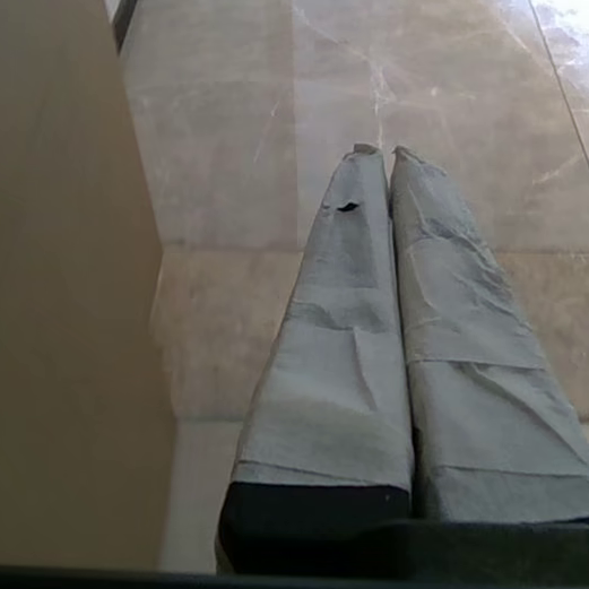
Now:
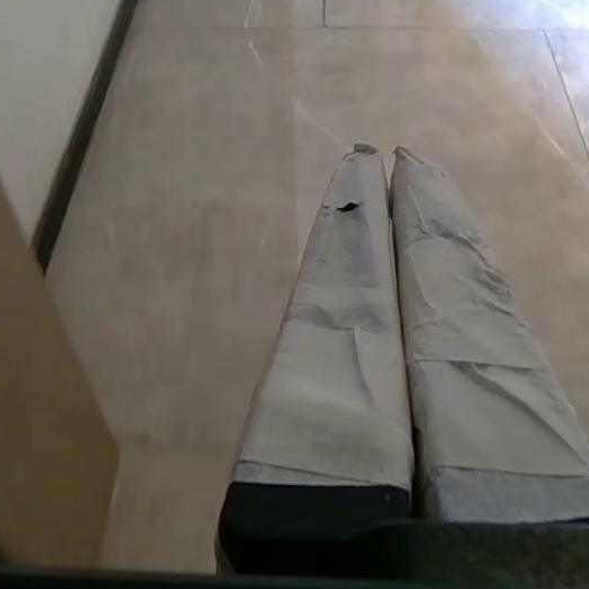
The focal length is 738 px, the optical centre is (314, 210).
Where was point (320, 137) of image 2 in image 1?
[320, 36]
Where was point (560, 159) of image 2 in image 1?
[523, 52]
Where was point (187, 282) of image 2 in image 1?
[211, 138]
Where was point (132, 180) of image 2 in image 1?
[162, 68]
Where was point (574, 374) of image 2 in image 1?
[529, 200]
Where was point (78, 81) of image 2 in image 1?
out of view
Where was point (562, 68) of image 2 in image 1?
out of view
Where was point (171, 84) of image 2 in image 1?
out of view
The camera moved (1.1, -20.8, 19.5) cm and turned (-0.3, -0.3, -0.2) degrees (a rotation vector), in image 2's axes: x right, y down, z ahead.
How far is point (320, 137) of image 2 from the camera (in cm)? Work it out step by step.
Same point in image 1: (320, 36)
Lens distortion: small
Corrected for the turn = (320, 36) rotated by (0.3, 0.3, 0.2) degrees = (324, 32)
Disparity in y = 32 - 137 = -105 px
Pixels from centre = 32 - 210 = -178 px
Depth = (focal length * move down - pixels from centre * move ahead) / disparity = (738 * (-20.8) - (-178) * 19.5) / (-105) = (-15350.4 - (-3471)) / (-105) = -11879.4 / (-105) = 113.1 cm
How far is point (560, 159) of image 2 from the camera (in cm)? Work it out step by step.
Same point in image 1: (523, 52)
Lens distortion: small
Corrected for the turn = (523, 52) rotated by (0.3, 0.3, 0.2) degrees = (528, 48)
Disparity in y = 48 - 159 = -111 px
Pixels from centre = 48 - 210 = -162 px
Depth = (focal length * move down - pixels from centre * move ahead) / disparity = (738 * (-20.8) - (-162) * 19.5) / (-111) = (-15350.4 - (-3159)) / (-111) = -12191.4 / (-111) = 109.8 cm
